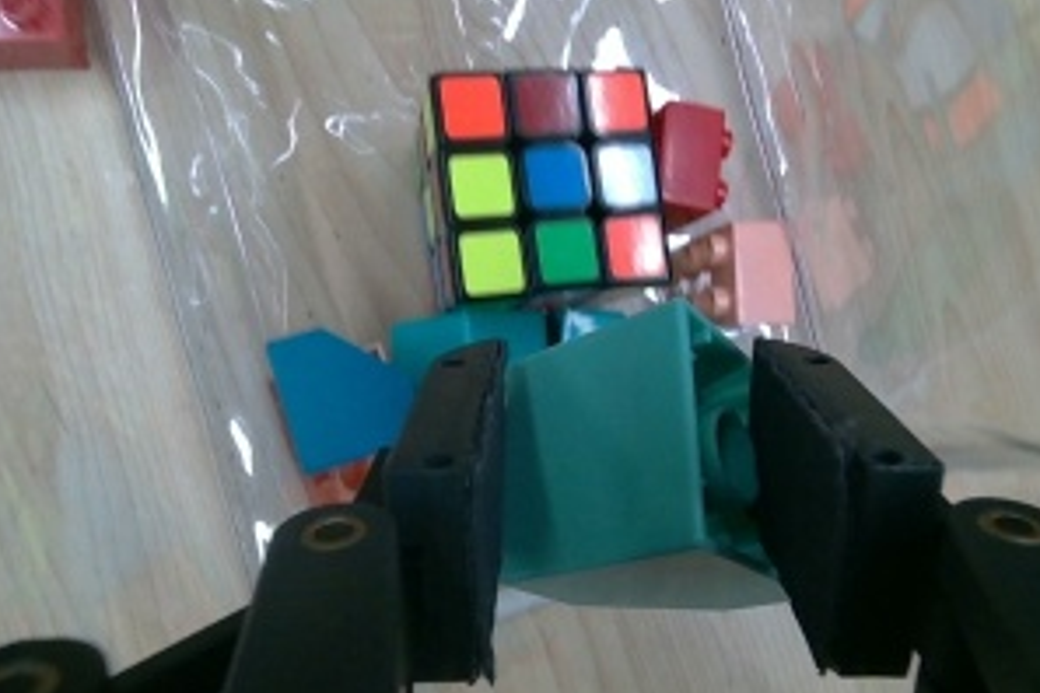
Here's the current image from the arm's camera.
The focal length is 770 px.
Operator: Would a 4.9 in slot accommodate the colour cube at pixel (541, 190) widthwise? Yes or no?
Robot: yes
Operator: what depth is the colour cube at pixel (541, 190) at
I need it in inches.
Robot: About 7.2 in.
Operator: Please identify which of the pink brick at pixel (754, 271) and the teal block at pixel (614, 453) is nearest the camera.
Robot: The teal block is the nearer one.
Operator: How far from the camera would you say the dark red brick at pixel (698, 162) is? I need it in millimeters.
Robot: The camera is 222 mm from the dark red brick at pixel (698, 162).
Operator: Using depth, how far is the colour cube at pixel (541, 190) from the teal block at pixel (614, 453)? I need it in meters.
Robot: About 0.104 m apart.
